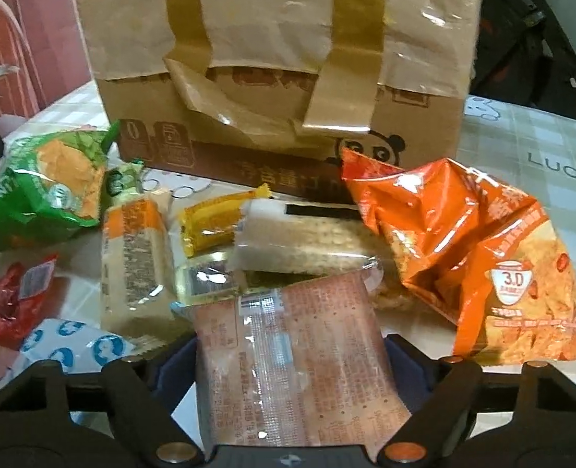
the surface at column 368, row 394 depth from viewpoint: 10.3 cm.
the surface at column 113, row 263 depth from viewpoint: 20.5 cm.
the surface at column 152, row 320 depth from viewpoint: 18.3 cm.
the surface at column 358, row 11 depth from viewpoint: 17.2 cm.
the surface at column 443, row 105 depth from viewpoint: 18.8 cm.
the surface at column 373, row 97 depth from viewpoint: 16.9 cm.
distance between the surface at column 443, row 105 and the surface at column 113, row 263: 20.2 cm.
